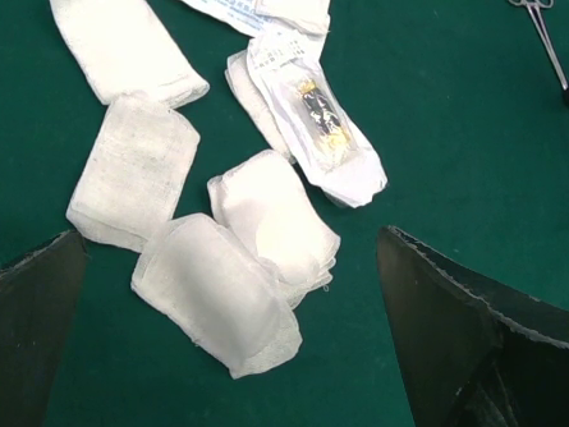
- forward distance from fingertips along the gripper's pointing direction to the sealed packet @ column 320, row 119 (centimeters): 12.9
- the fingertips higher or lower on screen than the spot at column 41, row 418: higher
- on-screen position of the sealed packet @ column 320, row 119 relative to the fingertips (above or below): above
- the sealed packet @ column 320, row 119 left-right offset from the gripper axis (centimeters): right 4.6
